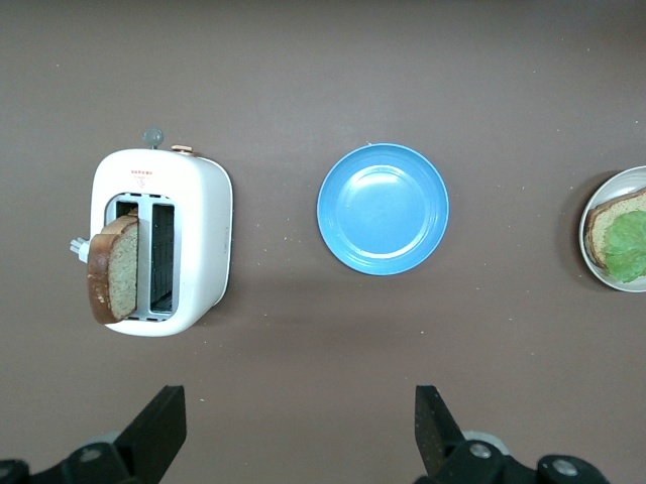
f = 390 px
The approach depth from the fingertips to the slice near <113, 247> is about 9.1 inches.
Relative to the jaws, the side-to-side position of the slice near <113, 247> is 8.0 inches left.
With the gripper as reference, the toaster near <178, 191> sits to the left.
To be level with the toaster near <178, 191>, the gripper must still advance 11.3 inches.
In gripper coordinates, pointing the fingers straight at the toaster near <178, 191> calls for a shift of 6.3 inches left and 3.9 inches up.
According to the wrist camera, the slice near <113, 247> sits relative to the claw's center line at 1.6 inches up.
